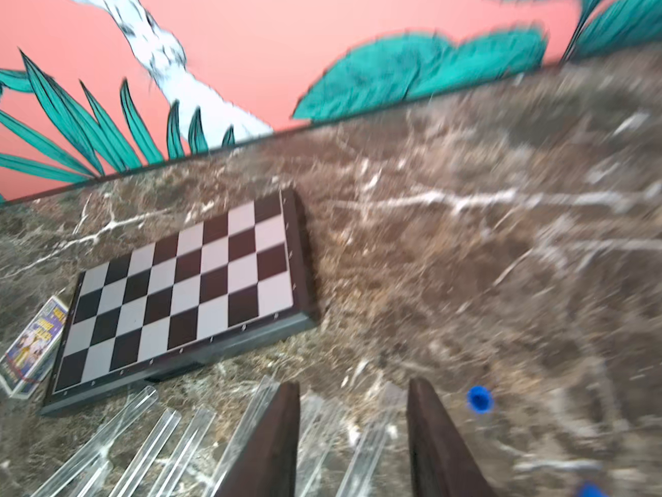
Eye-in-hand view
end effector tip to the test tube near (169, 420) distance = 303 mm
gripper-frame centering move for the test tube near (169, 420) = left 166 mm, down 217 mm
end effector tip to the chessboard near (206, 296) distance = 280 mm
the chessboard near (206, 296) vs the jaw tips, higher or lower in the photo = higher
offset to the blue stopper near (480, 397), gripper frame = right 92 mm, down 135 mm, forward 96 mm
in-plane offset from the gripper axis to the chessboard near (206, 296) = left 142 mm, down 139 mm
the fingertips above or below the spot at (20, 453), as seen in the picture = above
